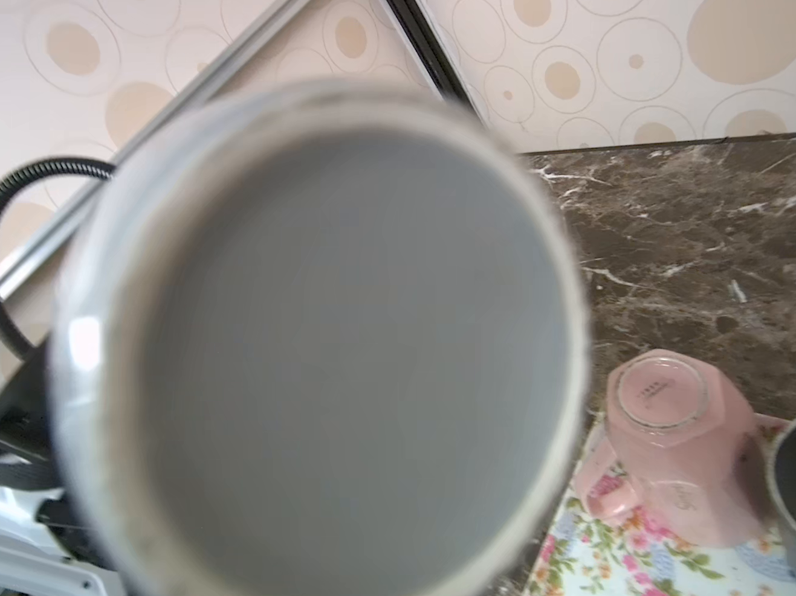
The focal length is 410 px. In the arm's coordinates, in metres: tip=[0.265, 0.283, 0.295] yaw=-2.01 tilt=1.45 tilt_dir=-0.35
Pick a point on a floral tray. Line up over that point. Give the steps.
Floral tray: at (630, 595)
Where the gripper would land: (373, 527)
Error right in the picture ≈ 0.010 m
Error up in the picture ≈ 0.066 m (measured parallel to the ground, though from here the point appears below the landing spot)
Picture right, in the arm's axes = (cos(yaw), sin(yaw)) = (cos(-2.01), sin(-2.01)) = (-0.425, -0.905)
Picture up, in the arm's axes = (-sin(yaw), cos(yaw)) = (0.905, -0.425)
Move = error right × picture right + error up × picture up = 0.010 × (-0.425, -0.905) + 0.066 × (0.905, -0.425) = (0.055, -0.037) m
Target = tip + move = (0.265, 0.283) + (0.055, -0.037) = (0.320, 0.246) m
Length of the move = √(0.055² + (-0.037)²) = 0.066 m
Lined up already (within 0.02 m)? 0.066 ≥ 0.02, so no
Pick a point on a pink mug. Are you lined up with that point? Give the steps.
Pink mug: at (682, 421)
Where the gripper would land: (373, 527)
Error right in the picture ≈ 0.085 m
Error up in the picture ≈ 0.095 m
Picture right, in the arm's axes = (cos(yaw), sin(yaw)) = (cos(-2.01), sin(-2.01)) = (-0.425, -0.905)
Picture up, in the arm's axes = (-sin(yaw), cos(yaw)) = (0.905, -0.425)
Move = error right × picture right + error up × picture up = 0.085 × (-0.425, -0.905) + 0.095 × (0.905, -0.425) = (0.050, -0.117) m
Target = tip + move = (0.265, 0.283) + (0.050, -0.117) = (0.315, 0.166) m
Length of the move = √(0.050² + (-0.117)²) = 0.127 m
Lined up (within 0.02 m)? 0.127 ≥ 0.02, so no
